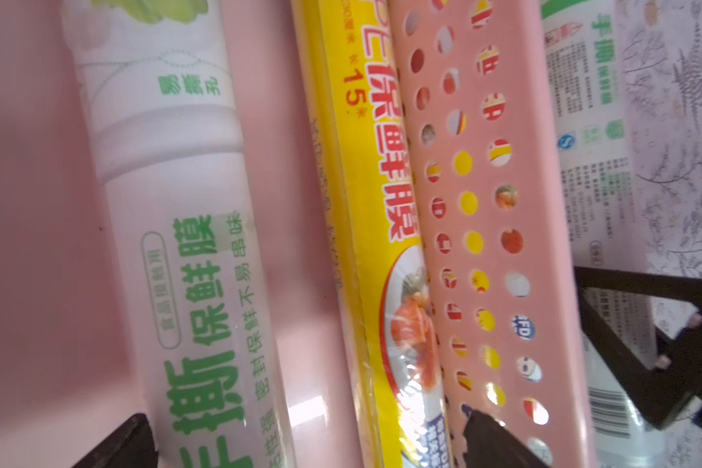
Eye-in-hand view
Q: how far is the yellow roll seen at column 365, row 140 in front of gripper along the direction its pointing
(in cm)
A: 6.8 cm.
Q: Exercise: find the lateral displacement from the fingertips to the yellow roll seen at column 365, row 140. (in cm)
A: 1.9 cm right.
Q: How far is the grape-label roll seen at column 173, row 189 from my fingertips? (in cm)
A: 7.3 cm.
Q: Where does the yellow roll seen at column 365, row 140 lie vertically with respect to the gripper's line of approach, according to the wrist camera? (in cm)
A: 6.2 cm up.
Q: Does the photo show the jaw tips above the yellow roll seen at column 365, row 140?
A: No.
